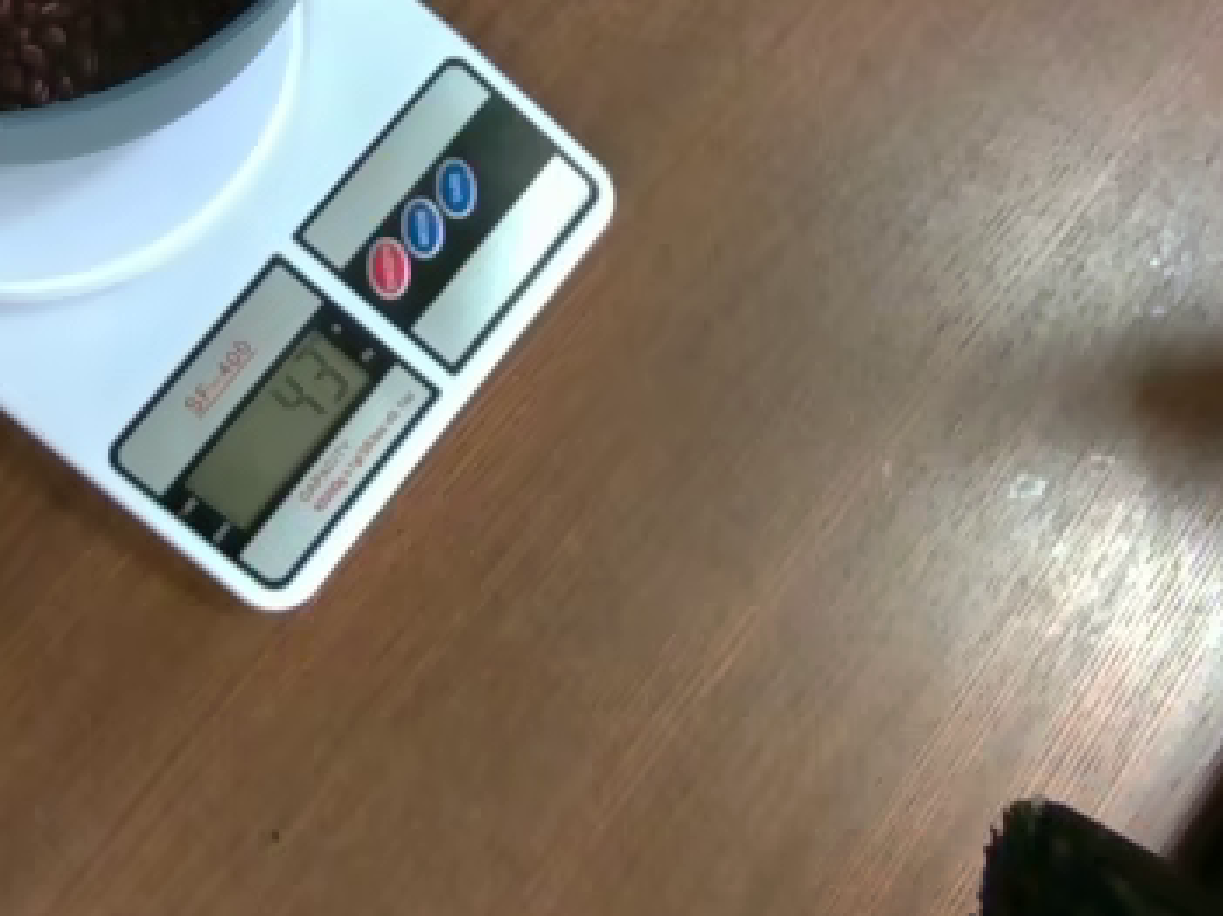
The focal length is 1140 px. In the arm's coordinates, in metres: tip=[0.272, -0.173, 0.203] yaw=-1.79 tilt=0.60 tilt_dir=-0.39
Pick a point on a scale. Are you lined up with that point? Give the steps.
Scale: at (238, 294)
Going straight down, the gripper lands at: (382, 687)
Offset right in the picture: about -0.041 m
Offset up in the picture: about 0.100 m
Picture right, in the arm's axes = (cos(yaw), sin(yaw)) = (cos(-1.79), sin(-1.79)) = (-0.217, -0.976)
Picture up, in the arm's axes = (-sin(yaw), cos(yaw)) = (0.976, -0.217)
Move = offset right * picture right + offset up * picture up = -0.041 * (-0.217, -0.976) + 0.100 * (0.976, -0.217) = (0.106, 0.018) m
Target = tip + move = (0.272, -0.173) + (0.106, 0.018) = (0.378, -0.155) m
Distance to move = sqrt(0.106^2 + 0.018^2) = 0.108 m
Lined up (within 0.02 m)? 0.108 >= 0.02, so no
